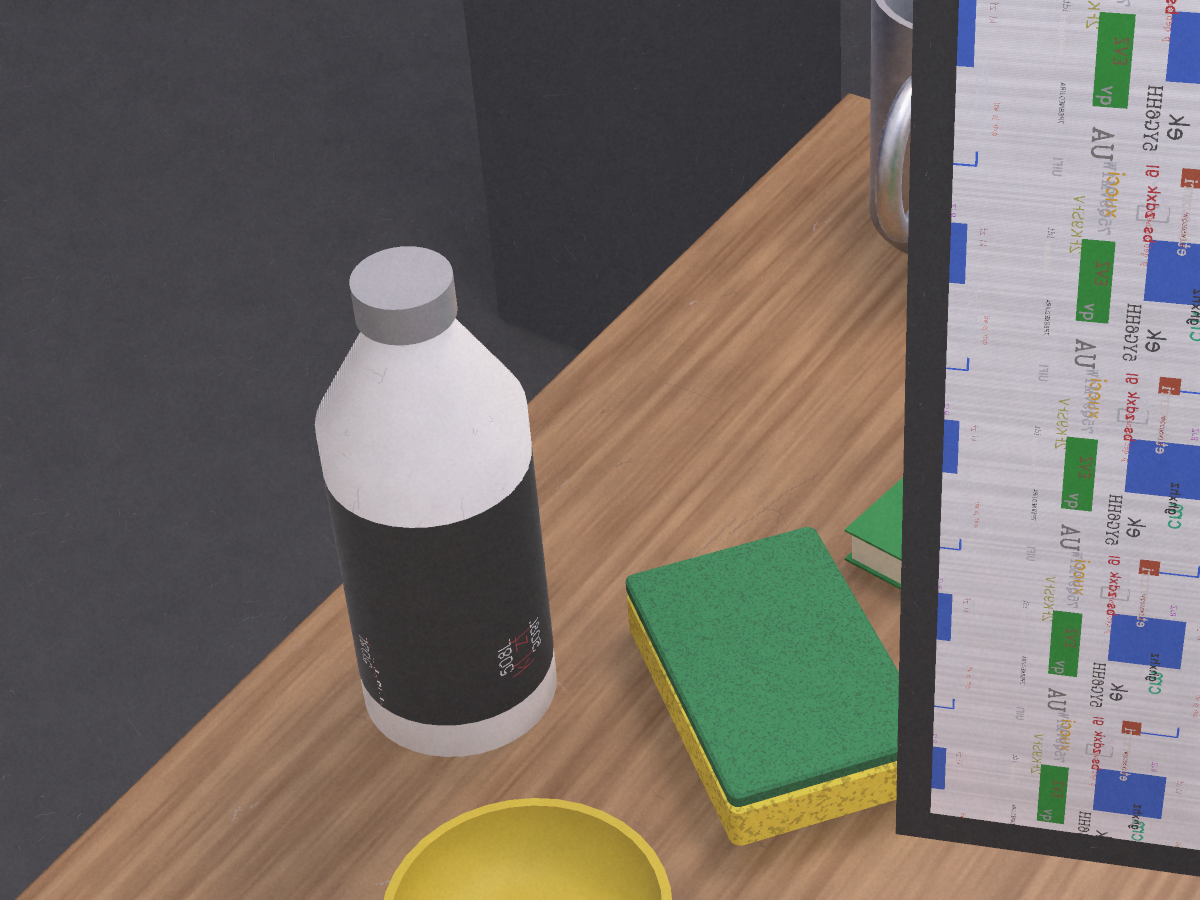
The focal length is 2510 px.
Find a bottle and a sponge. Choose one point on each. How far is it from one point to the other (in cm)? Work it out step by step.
Bottle: at (435, 517), depth ≈ 74.3 cm
Sponge: at (771, 682), depth ≈ 79.4 cm
Difference across the image ≈ 11.6 cm
Depth difference = 79.4 - 74.3 = 5.1 cm
Distance = √(difference across the image² + depth difference²) = √(11.6² + 5.1²) = 12.7 cm
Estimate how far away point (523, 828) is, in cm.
76.8
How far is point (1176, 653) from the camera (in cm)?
59.2
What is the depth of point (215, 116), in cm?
259.2
